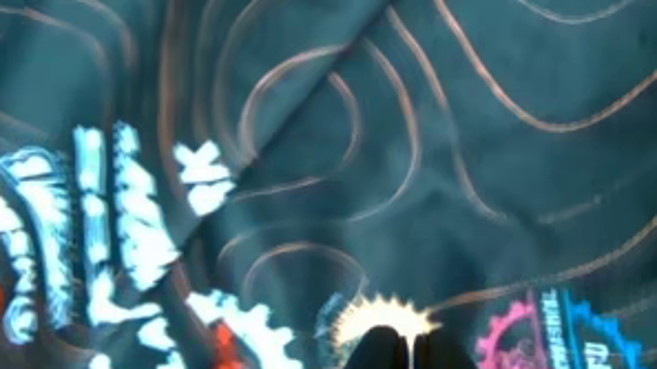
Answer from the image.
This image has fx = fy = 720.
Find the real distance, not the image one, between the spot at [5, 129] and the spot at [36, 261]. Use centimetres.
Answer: 5.2 centimetres
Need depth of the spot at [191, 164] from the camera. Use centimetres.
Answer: 22.3 centimetres
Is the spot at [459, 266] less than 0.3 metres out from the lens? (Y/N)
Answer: Y
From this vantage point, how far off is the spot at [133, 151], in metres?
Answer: 0.233 metres
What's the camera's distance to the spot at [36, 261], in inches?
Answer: 11.1 inches
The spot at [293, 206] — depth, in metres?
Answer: 0.210 metres
